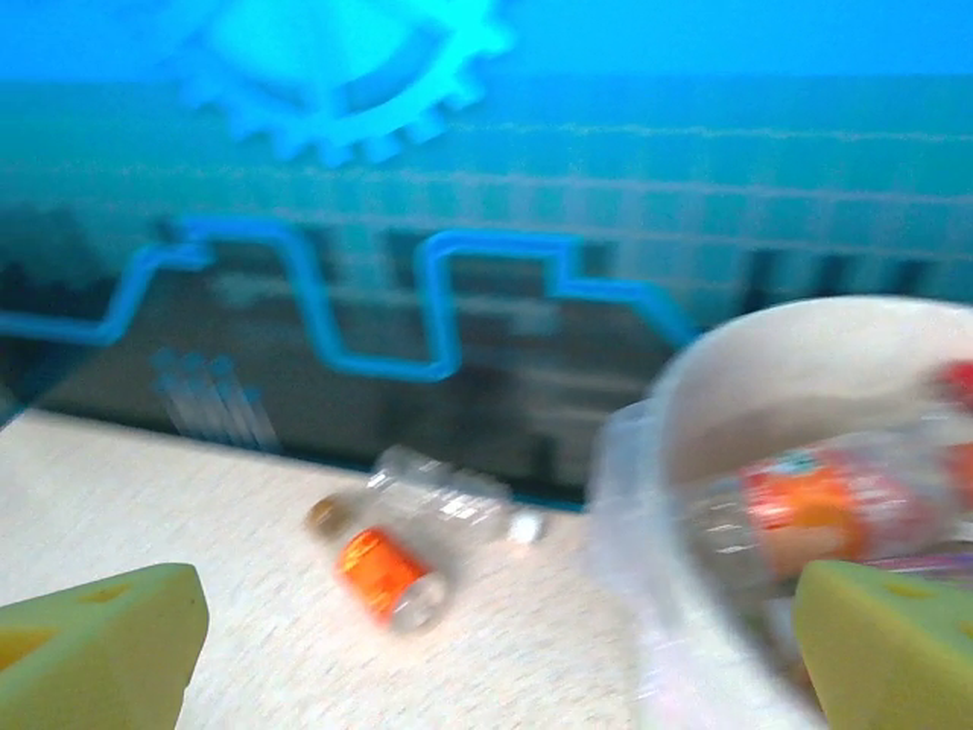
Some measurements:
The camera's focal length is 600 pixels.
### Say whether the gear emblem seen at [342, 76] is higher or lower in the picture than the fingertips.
In the picture, the gear emblem seen at [342, 76] appears higher than the fingertips.

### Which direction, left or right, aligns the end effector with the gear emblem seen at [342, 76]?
Left!

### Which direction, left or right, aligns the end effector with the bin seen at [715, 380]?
Right!

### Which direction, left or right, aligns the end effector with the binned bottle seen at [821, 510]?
Right!

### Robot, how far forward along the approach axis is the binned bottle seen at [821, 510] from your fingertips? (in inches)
Looks like 5.6 inches.

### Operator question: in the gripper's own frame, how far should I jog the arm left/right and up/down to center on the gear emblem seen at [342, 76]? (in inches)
Move 3.8 inches left and 2.9 inches up.

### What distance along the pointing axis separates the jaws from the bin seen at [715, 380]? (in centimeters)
Around 21.0 centimeters to go.

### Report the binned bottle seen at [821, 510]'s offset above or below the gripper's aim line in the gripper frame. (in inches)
Shift 4.0 inches down.

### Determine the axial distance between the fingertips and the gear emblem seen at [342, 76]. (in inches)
Roughly 14.0 inches.

